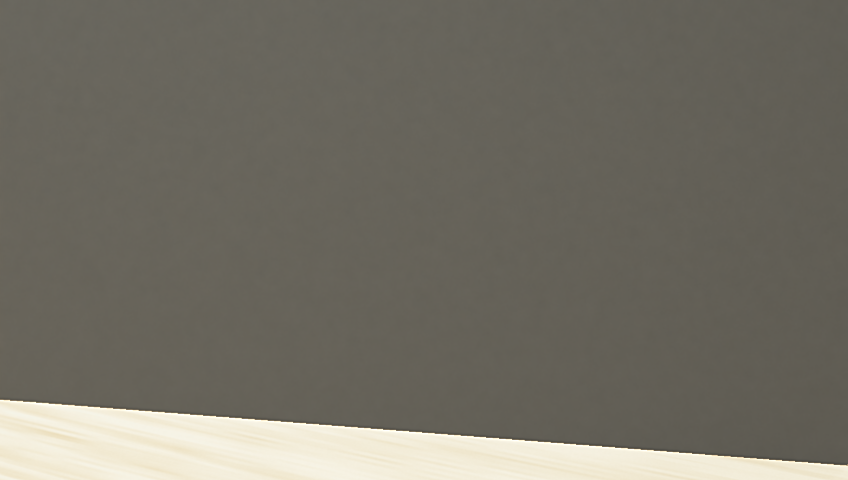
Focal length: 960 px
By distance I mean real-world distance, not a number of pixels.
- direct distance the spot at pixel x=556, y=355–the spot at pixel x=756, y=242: 8.5 centimeters
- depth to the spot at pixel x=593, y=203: 33.8 centimeters
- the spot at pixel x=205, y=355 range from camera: 39.9 centimeters
